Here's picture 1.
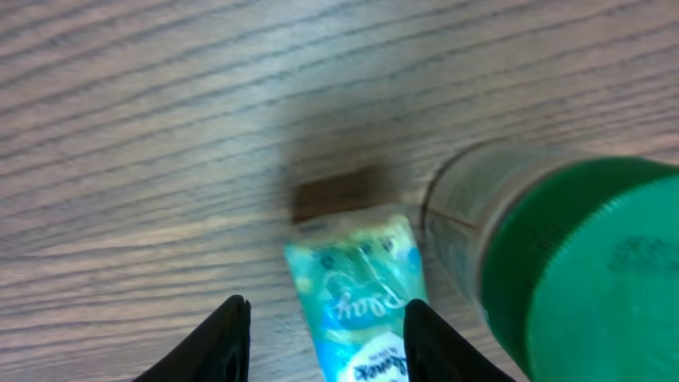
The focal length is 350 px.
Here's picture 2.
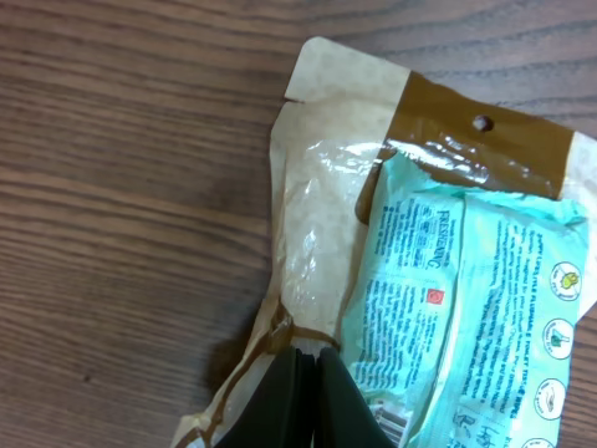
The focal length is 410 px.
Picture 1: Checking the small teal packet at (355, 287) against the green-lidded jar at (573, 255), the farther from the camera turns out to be the small teal packet.
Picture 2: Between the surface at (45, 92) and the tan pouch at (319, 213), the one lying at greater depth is the surface at (45, 92).
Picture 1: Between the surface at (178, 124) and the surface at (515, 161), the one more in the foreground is the surface at (515, 161).
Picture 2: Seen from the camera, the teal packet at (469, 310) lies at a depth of 5 inches.
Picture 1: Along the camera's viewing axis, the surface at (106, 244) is 6 inches out.
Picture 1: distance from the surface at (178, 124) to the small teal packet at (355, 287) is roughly 4 inches
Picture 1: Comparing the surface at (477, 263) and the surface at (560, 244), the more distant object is the surface at (477, 263).
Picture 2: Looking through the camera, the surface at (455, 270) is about 5 inches away.
